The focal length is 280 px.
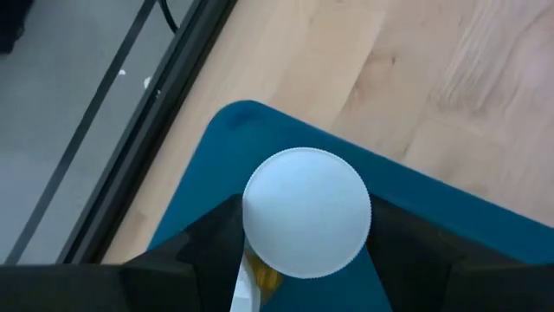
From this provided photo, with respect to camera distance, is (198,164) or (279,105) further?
(279,105)

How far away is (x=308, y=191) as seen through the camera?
96 mm

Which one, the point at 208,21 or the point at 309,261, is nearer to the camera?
the point at 309,261

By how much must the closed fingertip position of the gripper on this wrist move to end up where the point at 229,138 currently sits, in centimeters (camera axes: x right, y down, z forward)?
(-3.3, -2.9, 1.9)

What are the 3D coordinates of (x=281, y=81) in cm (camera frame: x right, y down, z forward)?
(0.2, -5.4, 19.6)

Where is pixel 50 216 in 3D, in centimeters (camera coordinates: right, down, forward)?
(-116.4, 29.2, 141.1)

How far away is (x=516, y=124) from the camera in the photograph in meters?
0.15

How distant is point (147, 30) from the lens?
1429 millimetres

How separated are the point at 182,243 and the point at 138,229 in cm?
16.3

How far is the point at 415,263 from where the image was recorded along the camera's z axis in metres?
0.07

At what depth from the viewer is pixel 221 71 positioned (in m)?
0.21

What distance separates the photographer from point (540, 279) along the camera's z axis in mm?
41

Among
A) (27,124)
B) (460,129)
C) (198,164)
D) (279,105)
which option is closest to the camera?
(198,164)

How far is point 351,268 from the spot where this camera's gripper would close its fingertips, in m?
0.08

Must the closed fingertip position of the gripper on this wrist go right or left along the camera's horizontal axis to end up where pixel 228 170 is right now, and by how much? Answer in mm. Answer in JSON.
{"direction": "left", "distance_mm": 34}

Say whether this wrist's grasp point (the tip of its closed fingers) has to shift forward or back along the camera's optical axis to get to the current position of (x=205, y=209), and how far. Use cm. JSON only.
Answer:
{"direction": "forward", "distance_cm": 2.1}

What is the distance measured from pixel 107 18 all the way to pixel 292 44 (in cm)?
170.2

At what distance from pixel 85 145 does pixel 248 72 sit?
1.57 m

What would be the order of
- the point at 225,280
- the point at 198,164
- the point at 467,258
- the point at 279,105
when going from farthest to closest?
the point at 279,105
the point at 198,164
the point at 225,280
the point at 467,258

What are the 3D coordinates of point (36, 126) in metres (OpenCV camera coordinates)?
(-1.301, -0.176, 1.486)

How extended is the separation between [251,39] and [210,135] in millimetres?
114

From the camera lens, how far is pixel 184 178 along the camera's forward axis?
0.415 feet

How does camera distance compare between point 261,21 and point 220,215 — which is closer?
point 220,215

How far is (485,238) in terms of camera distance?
0.13 m

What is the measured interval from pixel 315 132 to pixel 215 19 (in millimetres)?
145

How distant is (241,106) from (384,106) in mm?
97

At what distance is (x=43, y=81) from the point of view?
152.7 centimetres
